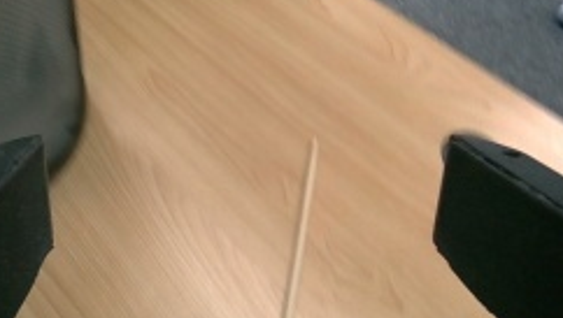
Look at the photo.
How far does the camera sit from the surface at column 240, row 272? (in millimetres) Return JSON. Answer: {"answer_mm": 334}
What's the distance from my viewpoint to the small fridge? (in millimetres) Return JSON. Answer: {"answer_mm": null}
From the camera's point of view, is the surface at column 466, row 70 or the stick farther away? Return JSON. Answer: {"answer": "surface at column 466, row 70"}
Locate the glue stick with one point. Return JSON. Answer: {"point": null}
